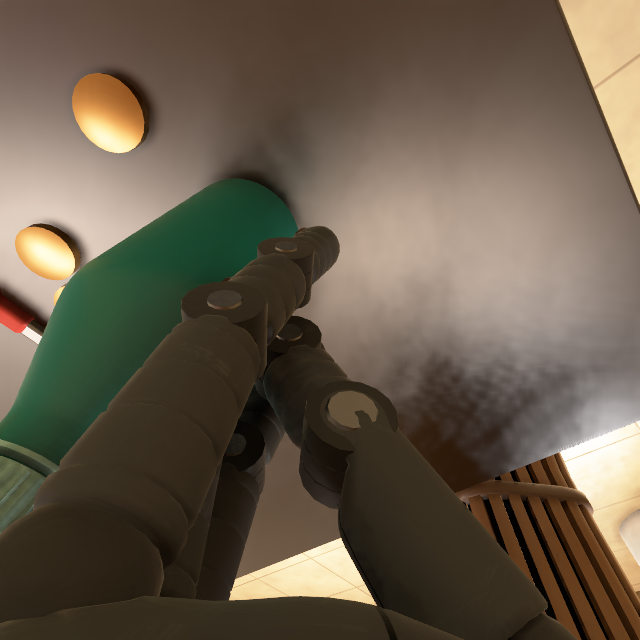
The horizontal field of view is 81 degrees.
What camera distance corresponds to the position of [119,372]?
11.5 cm

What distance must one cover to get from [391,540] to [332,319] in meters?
0.230

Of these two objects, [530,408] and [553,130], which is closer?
[553,130]

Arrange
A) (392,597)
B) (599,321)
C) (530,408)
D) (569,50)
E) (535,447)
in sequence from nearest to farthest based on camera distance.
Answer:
(392,597)
(569,50)
(599,321)
(530,408)
(535,447)

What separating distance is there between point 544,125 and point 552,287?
0.110 metres

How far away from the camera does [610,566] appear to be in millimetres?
596

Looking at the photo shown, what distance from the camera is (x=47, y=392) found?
108 millimetres

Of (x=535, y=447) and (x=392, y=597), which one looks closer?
(x=392, y=597)

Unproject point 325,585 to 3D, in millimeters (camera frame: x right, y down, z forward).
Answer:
(33, 1583, 2246)

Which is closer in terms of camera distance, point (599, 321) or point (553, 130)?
point (553, 130)

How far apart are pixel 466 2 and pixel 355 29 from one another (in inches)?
2.18

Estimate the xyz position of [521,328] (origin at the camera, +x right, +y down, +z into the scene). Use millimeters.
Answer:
(154, 7, 288)

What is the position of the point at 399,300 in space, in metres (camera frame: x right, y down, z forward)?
(0.059, -0.014, 0.279)

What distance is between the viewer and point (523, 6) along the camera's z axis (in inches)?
7.35

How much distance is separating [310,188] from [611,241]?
0.660ft

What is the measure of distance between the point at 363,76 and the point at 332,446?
0.205m

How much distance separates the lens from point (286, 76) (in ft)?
0.677

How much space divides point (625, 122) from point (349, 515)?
1209 mm

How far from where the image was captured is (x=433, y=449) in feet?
1.203

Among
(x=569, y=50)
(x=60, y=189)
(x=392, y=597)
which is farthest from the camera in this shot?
(x=60, y=189)

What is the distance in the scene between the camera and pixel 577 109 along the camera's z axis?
0.687 ft

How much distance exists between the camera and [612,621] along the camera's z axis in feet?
1.736

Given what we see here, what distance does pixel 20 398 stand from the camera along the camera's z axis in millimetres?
109
